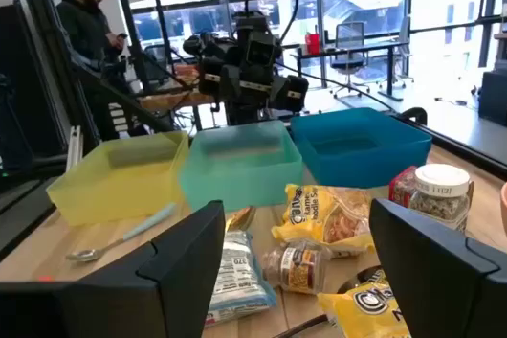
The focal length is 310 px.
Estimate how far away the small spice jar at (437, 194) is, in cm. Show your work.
Physical size ≈ 4.5 cm
Edge pixels: (415, 189), (468, 201)
Size in the image = sqrt((468 - 415)^2 + (201 - 189)^2) = 54 px
Depth = focal length * physical size / size in the image = 310 * 4.5 / 54 = 25.8 cm
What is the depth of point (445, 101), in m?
4.19
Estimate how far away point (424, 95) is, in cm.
446.5
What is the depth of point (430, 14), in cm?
434.6
